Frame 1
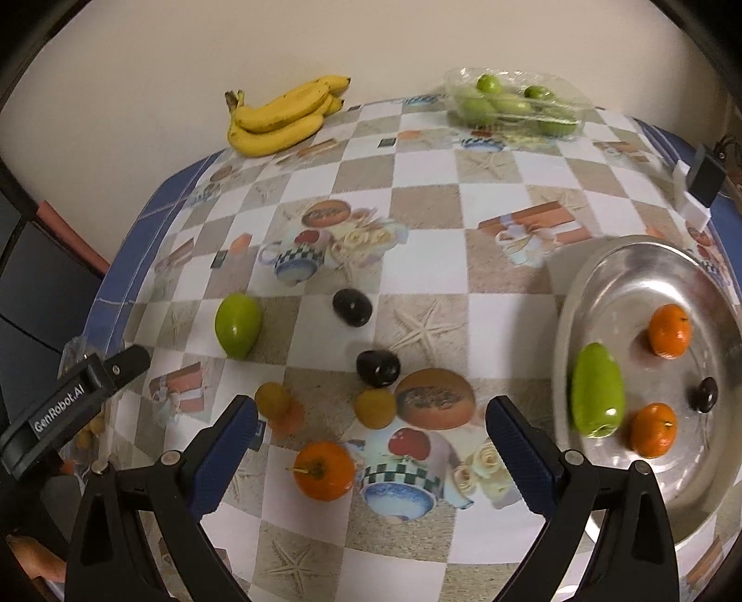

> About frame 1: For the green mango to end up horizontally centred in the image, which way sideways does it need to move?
left
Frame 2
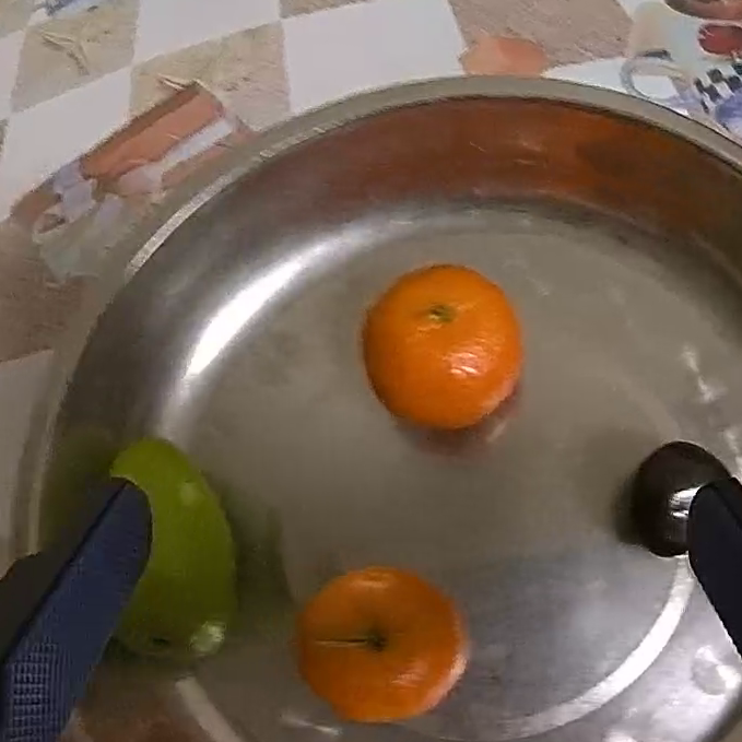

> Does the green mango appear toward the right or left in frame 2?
left
